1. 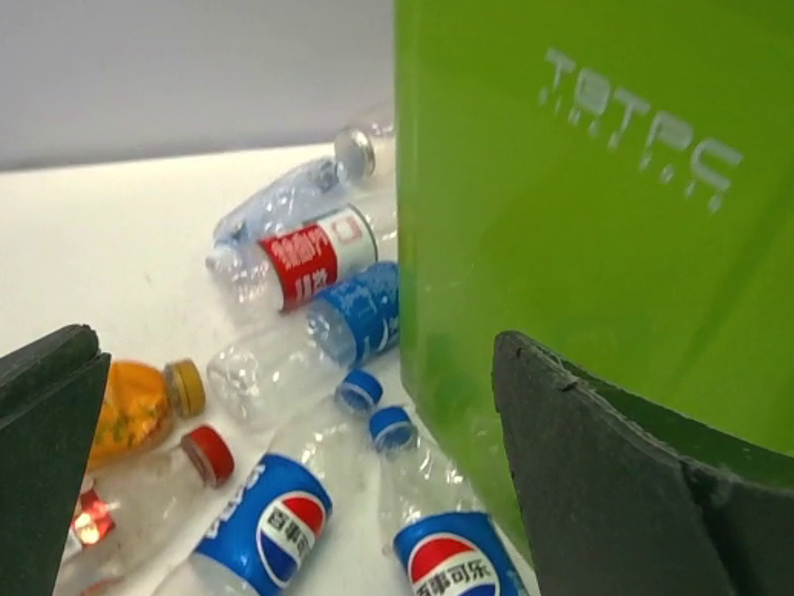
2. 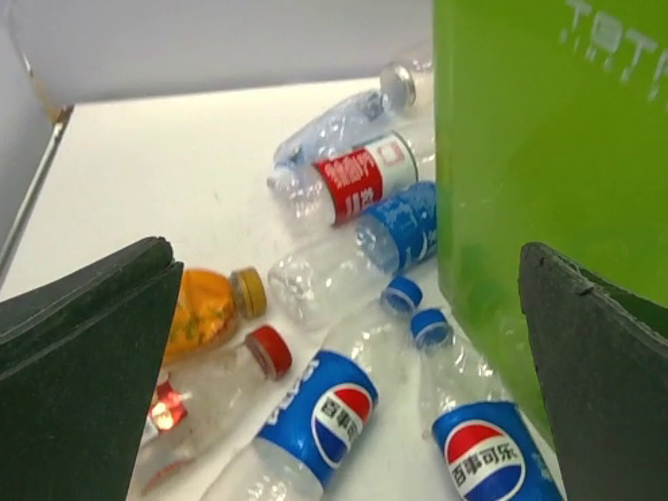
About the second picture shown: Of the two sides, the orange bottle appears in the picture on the left.
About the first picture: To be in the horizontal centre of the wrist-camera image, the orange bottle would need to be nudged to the right.
